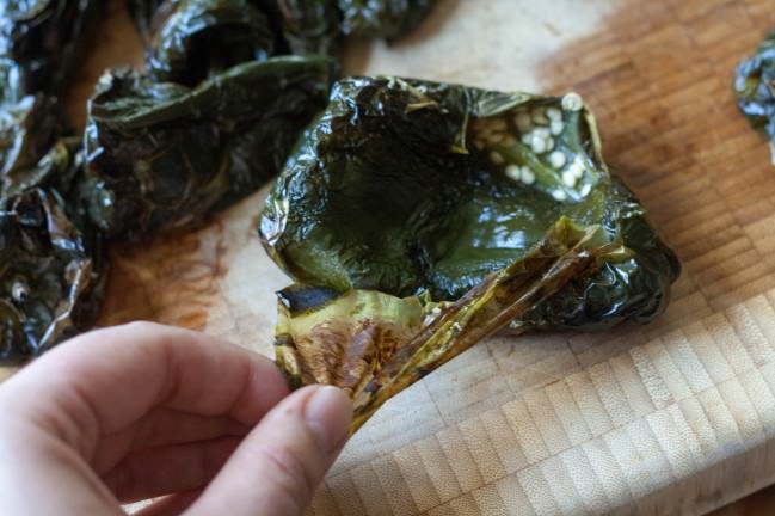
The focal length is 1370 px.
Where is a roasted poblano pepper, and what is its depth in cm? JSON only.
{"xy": [450, 232], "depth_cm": 37.7}
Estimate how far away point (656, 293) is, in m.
0.350
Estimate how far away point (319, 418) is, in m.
0.304
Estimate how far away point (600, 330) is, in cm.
36.3
